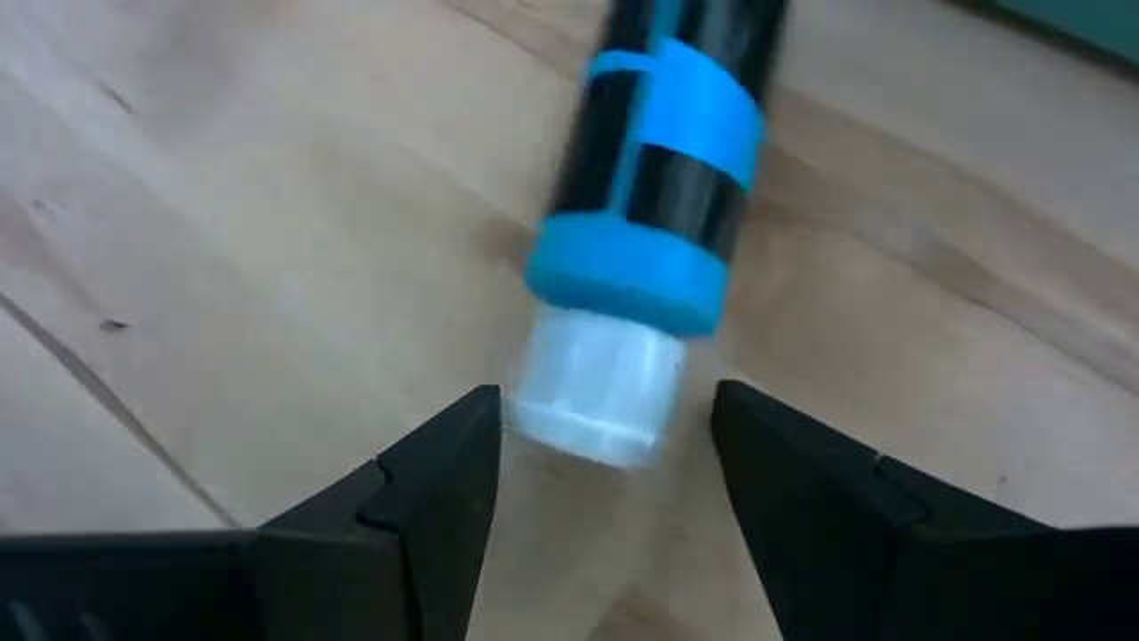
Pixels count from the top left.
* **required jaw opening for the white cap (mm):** 25
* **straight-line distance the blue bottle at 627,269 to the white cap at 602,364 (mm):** 15
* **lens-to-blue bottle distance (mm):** 86
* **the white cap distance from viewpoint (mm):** 88
